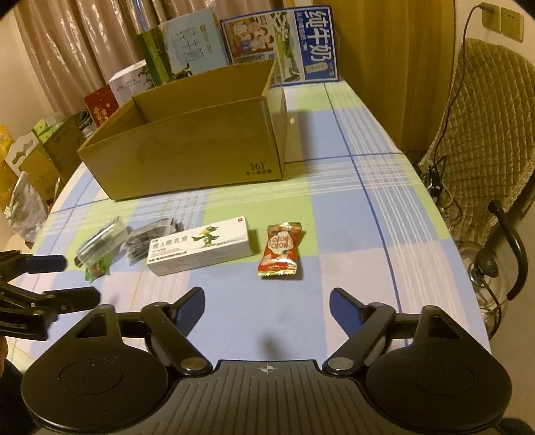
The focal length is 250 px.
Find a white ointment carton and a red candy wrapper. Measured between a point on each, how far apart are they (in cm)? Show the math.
White ointment carton: at (200, 246), depth ≈ 26.7 cm
Red candy wrapper: at (280, 249), depth ≈ 25.6 cm
Gap across the image ≈ 8.6 cm
Depth gap = 26.7 - 25.6 = 1.1 cm
Total distance = √(gap across the image² + depth gap²) = √(8.6² + 1.1²) = 8.7 cm
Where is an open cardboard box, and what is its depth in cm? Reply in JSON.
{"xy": [187, 157], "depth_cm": 32.4}
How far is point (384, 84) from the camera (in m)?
0.642
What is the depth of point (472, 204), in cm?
56.8
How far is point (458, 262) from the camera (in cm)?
21.4
